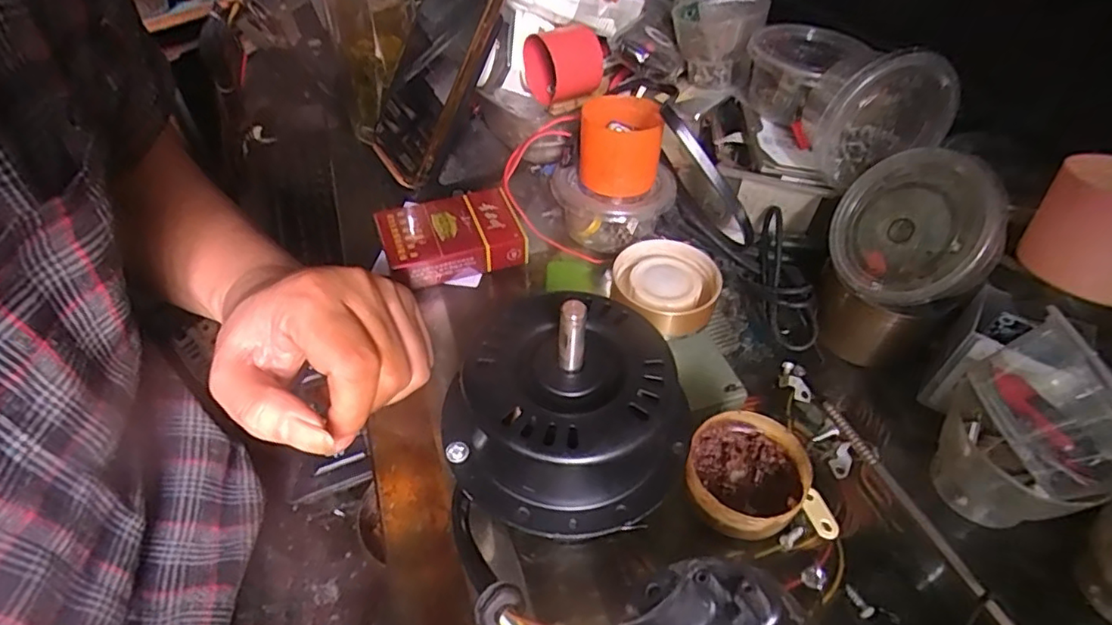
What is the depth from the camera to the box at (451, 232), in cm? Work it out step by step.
Edges: (384, 253), (519, 222)
Real size across the line of sight ≈ 9.1 cm
Size in pixels = √((519 − 384)² + (253 − 222)²) = 139 px
Focal length ≈ 590 px
Distance = focal length × real size / size in pixels = 590 × 9.1 / 139 = 38.6 cm
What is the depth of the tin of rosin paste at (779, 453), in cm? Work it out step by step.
Edges: (748, 411), (748, 540)
Real size across the line of sight ≈ 6.1 cm
Size in pixels = 540 − 411 = 129 px
Distance = focal length × real size / size in pixels = 590 × 6.1 / 129 = 27.9 cm
